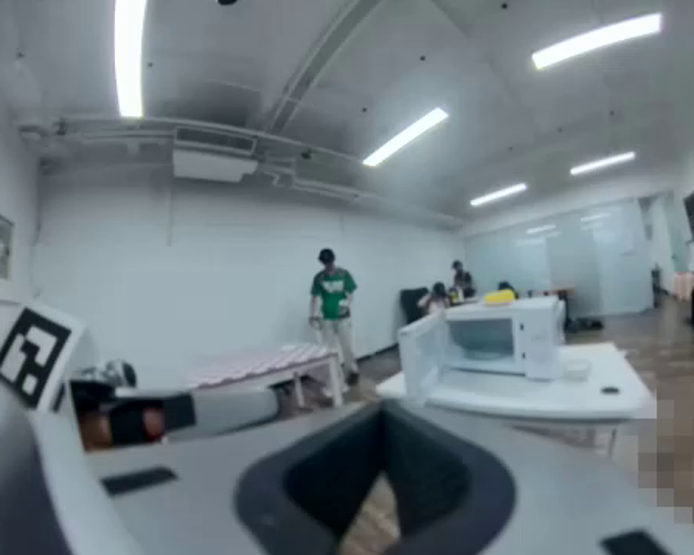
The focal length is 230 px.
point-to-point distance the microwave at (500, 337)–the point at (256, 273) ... 3.04m
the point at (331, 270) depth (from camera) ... 2.85m
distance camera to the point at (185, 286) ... 2.69m
